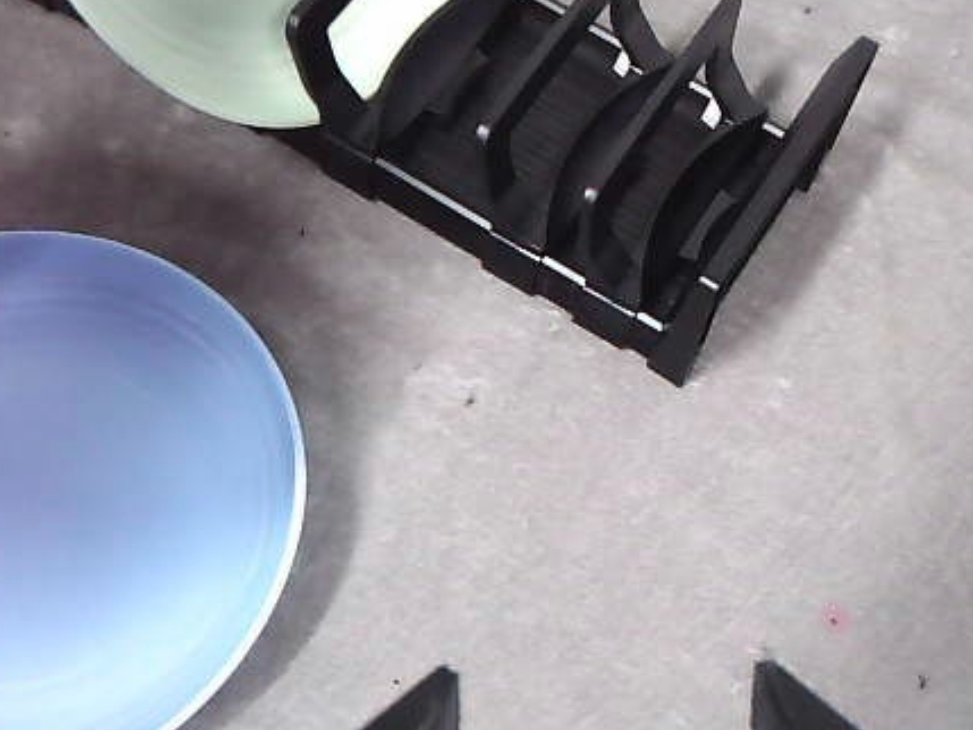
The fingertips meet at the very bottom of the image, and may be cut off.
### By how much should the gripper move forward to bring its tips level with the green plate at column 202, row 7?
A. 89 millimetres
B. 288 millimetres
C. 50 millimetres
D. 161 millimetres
B

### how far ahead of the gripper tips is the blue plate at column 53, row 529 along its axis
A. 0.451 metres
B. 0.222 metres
B

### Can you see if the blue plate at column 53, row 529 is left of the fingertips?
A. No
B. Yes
B

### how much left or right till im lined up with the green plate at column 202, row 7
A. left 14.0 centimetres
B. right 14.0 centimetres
A

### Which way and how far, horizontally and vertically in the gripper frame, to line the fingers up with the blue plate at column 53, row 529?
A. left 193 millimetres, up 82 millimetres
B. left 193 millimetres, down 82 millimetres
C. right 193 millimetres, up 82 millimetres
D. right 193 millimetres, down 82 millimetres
B

